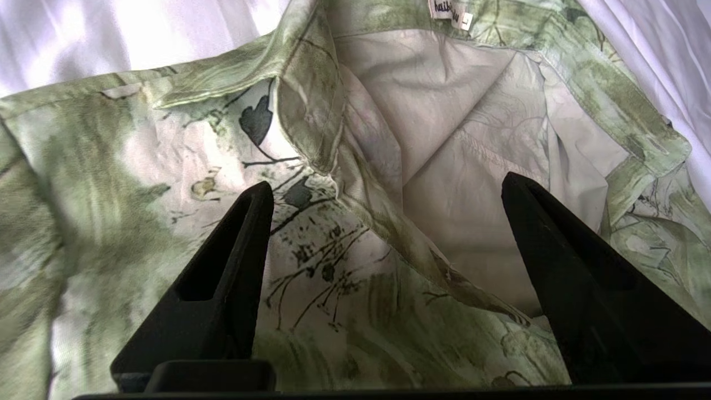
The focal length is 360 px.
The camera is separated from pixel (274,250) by 5.5 inches.
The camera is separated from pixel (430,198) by 8.8 inches.
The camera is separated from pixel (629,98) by 9.3 inches.
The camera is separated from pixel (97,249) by 5.0 inches.
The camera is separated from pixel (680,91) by 15.0 inches.
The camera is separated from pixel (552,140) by 10.7 inches.
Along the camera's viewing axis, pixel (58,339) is 4.1 inches out.
